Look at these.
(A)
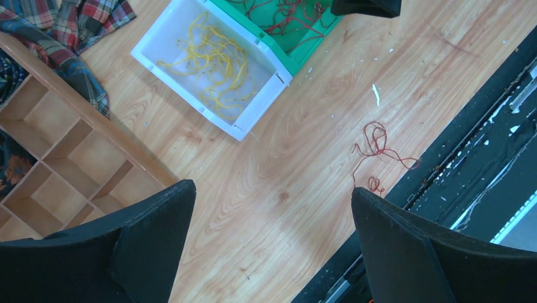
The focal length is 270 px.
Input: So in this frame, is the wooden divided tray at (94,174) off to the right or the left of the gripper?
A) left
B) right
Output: A
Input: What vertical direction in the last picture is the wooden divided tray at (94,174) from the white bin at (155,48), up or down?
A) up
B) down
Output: B
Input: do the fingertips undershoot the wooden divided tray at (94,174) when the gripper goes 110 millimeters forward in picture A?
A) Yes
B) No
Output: A
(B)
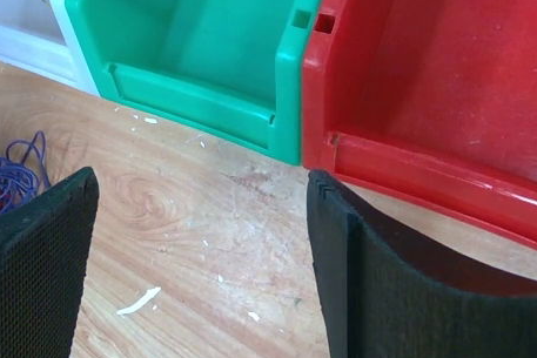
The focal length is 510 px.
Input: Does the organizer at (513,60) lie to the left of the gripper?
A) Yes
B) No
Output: B
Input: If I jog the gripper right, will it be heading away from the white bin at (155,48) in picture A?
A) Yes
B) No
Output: A
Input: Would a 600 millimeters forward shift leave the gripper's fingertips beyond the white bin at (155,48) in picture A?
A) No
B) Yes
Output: B
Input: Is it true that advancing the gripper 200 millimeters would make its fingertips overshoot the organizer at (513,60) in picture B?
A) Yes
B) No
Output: A
